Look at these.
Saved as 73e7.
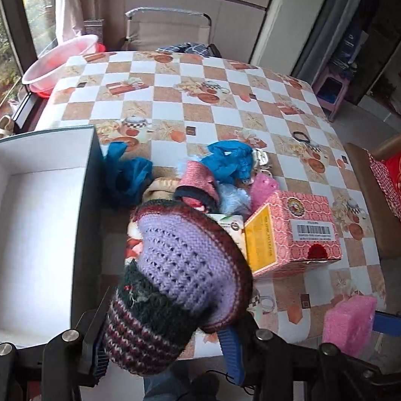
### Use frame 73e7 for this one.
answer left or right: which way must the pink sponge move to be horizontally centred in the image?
Left.

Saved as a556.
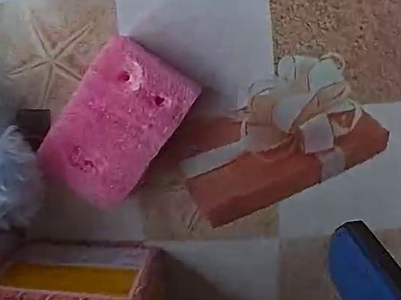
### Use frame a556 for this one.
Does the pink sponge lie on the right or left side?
Left.

